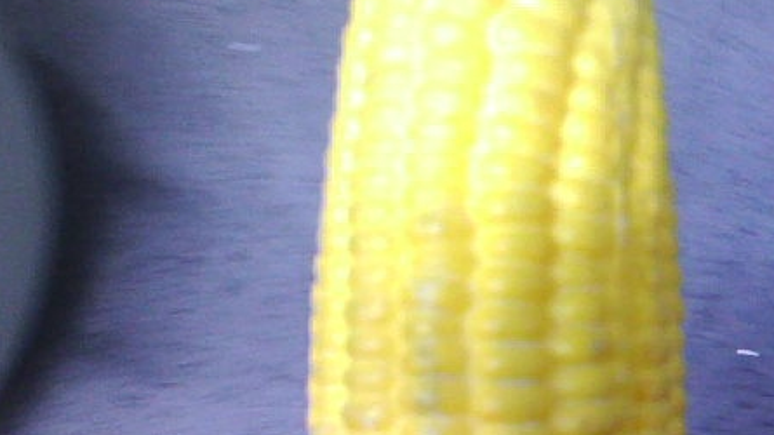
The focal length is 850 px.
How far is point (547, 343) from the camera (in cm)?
8.4
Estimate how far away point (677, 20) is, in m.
0.32
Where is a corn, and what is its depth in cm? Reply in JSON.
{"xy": [500, 354], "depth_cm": 8.3}
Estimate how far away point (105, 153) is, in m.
0.33
